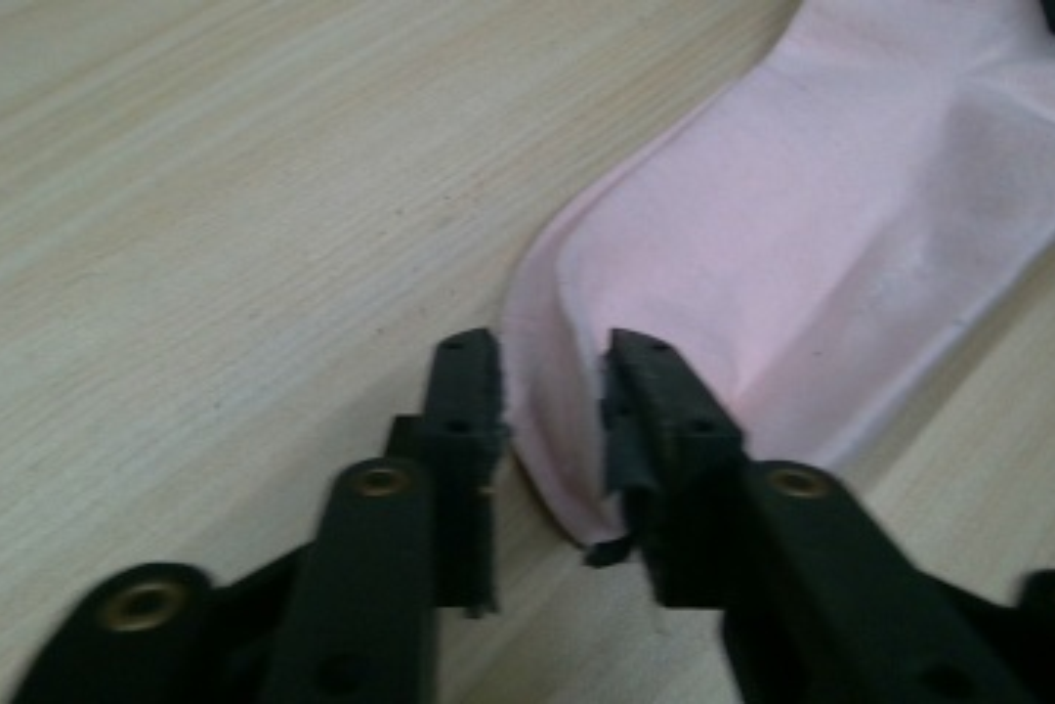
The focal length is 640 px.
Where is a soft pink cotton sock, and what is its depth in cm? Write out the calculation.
Location: (804, 242)
Opposite edges: (689, 117), (916, 382)
Span in pixels = √((916 − 689)² + (382 − 117)²) = 349 px
Actual span ≈ 7.9 cm
Distance = focal length × actual span ÷ span in pixels = 640 × 7.9 ÷ 349 = 14.5 cm
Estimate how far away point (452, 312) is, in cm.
13.5
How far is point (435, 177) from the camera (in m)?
0.15
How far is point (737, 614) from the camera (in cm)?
7.2
